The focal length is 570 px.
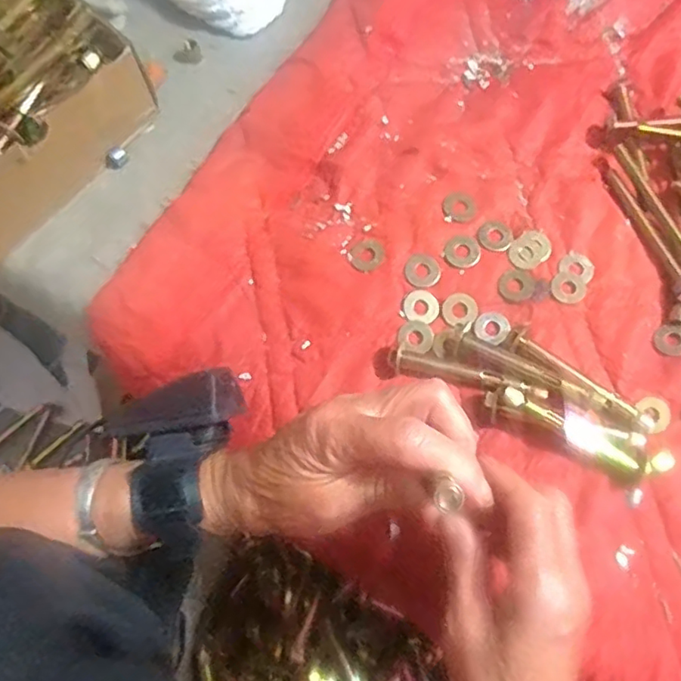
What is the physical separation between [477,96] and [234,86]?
0.190 m

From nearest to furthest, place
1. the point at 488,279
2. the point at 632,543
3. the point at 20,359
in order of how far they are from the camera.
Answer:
the point at 632,543, the point at 488,279, the point at 20,359

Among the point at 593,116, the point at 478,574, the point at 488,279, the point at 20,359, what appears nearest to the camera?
the point at 478,574

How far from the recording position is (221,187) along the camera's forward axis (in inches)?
17.46

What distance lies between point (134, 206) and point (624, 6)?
41.2 cm

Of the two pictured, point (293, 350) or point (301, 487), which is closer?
point (301, 487)

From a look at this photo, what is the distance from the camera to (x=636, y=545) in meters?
0.332

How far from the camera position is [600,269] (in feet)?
1.325

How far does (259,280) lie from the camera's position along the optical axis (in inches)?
16.33

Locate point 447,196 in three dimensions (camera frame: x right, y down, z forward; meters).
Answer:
(0.078, -0.101, 0.426)

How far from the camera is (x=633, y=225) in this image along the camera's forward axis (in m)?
0.416

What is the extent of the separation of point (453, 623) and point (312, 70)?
406mm

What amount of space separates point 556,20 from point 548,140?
112 mm

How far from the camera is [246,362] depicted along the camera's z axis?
39.6 cm

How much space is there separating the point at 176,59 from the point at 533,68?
0.280 metres

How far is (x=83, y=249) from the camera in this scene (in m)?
0.441

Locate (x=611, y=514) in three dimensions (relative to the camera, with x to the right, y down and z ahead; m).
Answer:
(0.172, 0.110, 0.340)

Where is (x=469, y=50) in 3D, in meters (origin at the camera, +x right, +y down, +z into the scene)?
(0.103, -0.221, 0.478)

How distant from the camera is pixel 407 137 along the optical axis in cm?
44.7

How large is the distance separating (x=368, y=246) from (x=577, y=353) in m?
0.163

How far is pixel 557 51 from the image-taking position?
0.476 m

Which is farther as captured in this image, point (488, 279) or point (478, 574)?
point (488, 279)

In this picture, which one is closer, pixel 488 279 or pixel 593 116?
pixel 488 279
